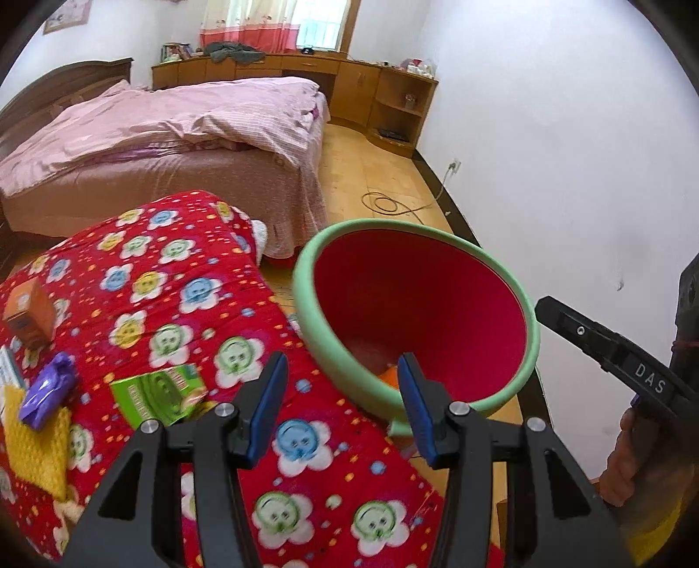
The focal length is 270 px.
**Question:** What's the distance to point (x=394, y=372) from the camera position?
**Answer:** Roughly 38.6 centimeters.

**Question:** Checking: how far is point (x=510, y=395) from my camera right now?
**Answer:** Depth: 17.1 centimeters.

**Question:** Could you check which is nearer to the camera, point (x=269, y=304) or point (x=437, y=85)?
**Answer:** Point (x=269, y=304) is closest.

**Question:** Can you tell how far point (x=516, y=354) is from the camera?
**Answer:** Point (x=516, y=354) sits about 22.1 centimeters away.

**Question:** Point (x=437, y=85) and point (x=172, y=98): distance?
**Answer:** Roughly 197.0 centimeters in a straight line.

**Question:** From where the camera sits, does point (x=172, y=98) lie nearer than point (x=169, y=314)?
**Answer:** No.

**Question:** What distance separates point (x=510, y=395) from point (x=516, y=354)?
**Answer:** 6.6 centimeters

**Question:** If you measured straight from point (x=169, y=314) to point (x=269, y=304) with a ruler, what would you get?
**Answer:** About 8.7 centimeters.

